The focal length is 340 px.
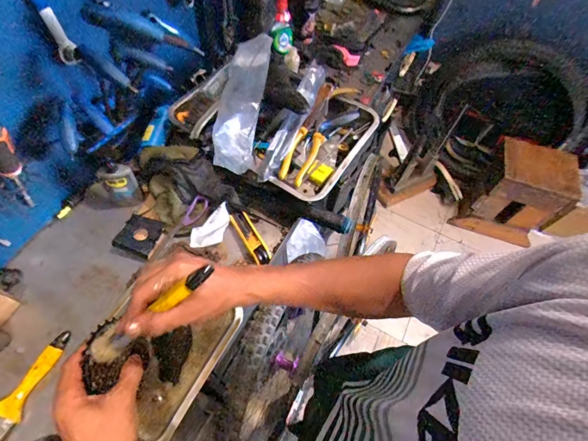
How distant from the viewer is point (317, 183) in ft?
2.291

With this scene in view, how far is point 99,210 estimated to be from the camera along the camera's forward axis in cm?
70.4

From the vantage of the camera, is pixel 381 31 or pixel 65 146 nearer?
pixel 65 146

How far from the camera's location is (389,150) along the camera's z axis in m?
1.787

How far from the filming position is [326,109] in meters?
0.740

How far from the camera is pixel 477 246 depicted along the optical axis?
1.661 meters

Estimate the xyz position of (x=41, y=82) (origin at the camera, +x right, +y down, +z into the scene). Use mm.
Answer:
(-408, -223, 541)

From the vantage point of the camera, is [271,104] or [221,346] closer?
[221,346]

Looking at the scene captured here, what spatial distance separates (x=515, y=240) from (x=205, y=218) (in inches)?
59.12

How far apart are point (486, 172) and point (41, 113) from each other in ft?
6.418

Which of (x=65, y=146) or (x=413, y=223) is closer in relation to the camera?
(x=65, y=146)

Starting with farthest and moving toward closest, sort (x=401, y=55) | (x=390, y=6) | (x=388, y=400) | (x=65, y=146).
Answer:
(x=390, y=6) → (x=401, y=55) → (x=65, y=146) → (x=388, y=400)

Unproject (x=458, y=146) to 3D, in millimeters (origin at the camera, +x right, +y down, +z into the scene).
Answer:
(844, -379, 1771)

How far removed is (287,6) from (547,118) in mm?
1296

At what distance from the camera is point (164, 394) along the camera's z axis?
525mm

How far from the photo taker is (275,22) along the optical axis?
90.0 centimetres

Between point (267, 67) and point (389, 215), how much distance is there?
1168 millimetres

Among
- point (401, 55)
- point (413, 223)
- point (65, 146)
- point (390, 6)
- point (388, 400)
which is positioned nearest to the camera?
point (388, 400)

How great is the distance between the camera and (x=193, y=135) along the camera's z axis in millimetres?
687

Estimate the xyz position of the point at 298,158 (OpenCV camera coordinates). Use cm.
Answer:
(0.8, -12.6, 69.7)

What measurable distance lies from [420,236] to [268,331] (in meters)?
1.179

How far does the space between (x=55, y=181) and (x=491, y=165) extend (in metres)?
1.923

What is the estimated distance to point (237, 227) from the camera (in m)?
0.676
